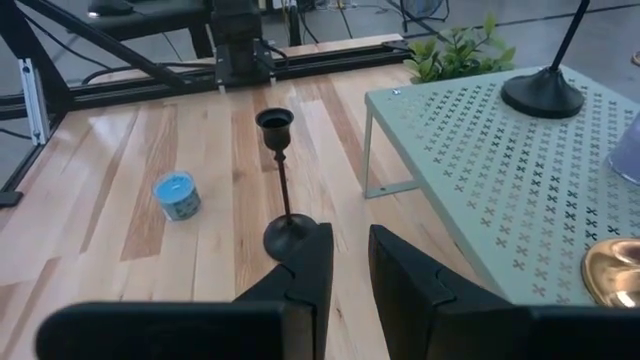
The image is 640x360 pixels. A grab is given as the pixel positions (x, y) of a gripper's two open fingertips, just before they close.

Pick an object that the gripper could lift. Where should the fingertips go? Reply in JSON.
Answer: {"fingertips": [[253, 153], [297, 133]]}

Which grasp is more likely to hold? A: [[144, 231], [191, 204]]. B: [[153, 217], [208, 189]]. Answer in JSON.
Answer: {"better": "B", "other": "finger_hits_object"}

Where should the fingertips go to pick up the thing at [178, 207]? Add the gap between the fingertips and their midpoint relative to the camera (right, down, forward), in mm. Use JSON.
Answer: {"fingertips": [[153, 213], [206, 190]], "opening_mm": 71, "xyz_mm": [-184, 27, 428]}

